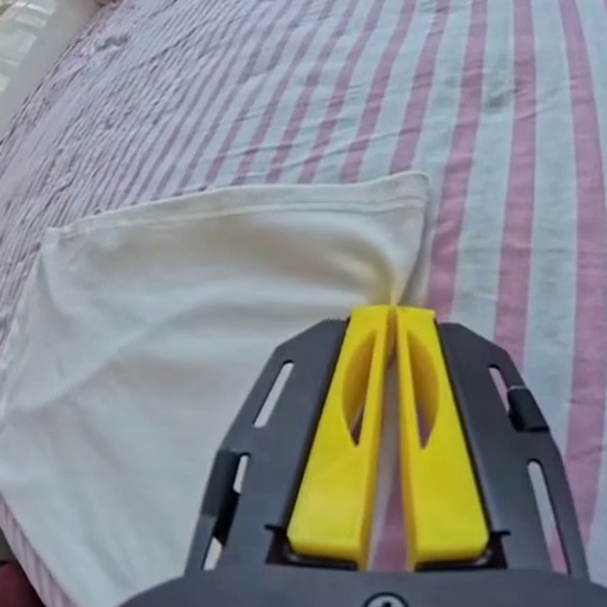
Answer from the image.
Operator: Depth of the spot at (x=75, y=203) from the viewer, in cm? Tell me briefly.
Robot: 61.5 centimeters from the camera.
Operator: Along the viewing direction, how far away is the spot at (x=195, y=378), in cm? Tell me briefly.
Robot: Approximately 26.9 centimeters.
Operator: Find out if the spot at (x=399, y=238) is farther than 10 centimeters from the camera
Robot: Yes
Operator: Now determine: the spot at (x=581, y=379) or the spot at (x=122, y=263), which is farther from the camera? Tell me briefly.
Robot: The spot at (x=122, y=263), I'd say.
Operator: Could you estimate how far the spot at (x=145, y=285) is from the camera, in cm? Answer in a sentence.
Robot: I'd say 34.2 centimeters.
